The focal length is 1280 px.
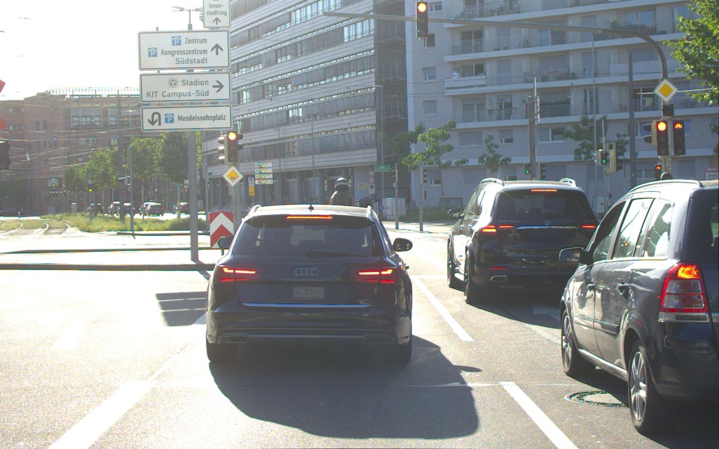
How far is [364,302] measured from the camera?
10633mm

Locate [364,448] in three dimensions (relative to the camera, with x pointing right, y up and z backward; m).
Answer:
(0.05, -1.36, -7.69)

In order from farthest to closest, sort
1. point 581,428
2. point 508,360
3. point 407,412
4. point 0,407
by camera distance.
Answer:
point 508,360 → point 0,407 → point 407,412 → point 581,428

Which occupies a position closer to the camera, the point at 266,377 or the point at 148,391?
the point at 148,391

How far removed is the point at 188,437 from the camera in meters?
8.05

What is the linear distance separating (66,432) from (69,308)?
1025 centimetres

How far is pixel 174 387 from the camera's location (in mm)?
10170

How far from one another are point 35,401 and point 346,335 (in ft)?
8.26

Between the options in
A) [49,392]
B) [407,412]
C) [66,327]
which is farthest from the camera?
[66,327]

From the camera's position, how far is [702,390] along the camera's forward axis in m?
7.45

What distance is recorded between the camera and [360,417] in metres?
8.86

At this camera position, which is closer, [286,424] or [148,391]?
[286,424]

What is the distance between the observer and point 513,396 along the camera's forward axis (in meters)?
9.83

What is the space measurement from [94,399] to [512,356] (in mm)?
4240

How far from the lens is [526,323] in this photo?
15.6 m

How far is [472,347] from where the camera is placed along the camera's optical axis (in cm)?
1297

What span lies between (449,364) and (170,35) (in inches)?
699

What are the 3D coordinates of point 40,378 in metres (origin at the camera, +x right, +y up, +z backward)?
(-2.75, -1.37, -11.13)

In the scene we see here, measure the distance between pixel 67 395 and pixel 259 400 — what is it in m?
1.61

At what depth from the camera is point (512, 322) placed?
15.6 m

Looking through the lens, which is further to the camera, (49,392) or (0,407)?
(49,392)

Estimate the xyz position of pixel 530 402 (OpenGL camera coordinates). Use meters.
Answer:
(1.29, -1.34, -9.54)

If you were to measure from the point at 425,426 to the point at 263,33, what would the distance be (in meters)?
20.2
